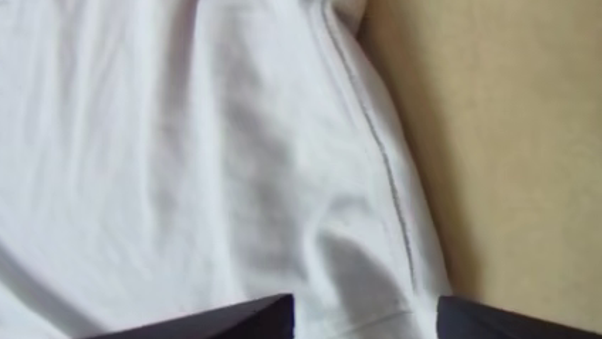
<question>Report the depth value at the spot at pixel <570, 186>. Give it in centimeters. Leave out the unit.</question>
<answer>14.7</answer>
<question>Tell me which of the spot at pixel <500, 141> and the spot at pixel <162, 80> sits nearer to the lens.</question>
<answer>spot at pixel <500, 141></answer>
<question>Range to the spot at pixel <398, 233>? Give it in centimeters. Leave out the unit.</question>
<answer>17.1</answer>
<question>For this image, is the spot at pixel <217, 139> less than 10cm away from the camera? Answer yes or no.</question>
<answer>no</answer>
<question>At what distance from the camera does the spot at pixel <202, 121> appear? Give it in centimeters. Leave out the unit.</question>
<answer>22.6</answer>
